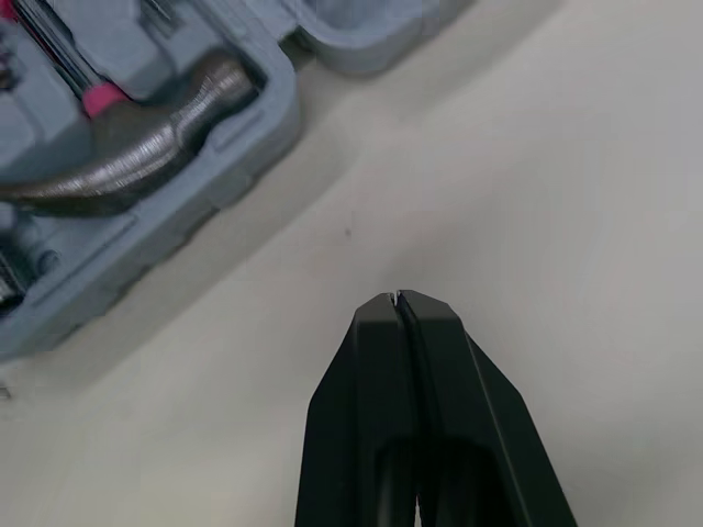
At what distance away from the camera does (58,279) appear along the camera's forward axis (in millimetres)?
119

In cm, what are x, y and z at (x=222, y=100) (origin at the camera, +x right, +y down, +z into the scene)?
(-3.7, -4.6, 12.2)

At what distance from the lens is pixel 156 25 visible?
13.1 cm

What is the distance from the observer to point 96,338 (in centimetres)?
13.3

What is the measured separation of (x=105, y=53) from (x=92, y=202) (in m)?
0.047

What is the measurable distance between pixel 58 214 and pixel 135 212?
0.080 feet

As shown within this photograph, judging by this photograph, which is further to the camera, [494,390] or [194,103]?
[194,103]

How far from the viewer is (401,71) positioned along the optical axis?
5.38 inches

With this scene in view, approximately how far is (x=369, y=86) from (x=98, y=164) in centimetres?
8.3

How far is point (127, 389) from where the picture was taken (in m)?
0.130

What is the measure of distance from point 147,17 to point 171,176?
5.4 cm

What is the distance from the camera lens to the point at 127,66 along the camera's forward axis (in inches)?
5.05

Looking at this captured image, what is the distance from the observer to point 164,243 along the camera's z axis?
0.123 metres

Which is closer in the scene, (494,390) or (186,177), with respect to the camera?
(494,390)

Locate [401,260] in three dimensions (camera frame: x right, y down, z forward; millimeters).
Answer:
(14, -1, 128)

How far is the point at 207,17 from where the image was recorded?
5.01 inches

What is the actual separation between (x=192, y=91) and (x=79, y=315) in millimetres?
71

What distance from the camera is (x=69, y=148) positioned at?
125 millimetres

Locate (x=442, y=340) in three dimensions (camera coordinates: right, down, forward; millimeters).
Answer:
(14, 12, 70)
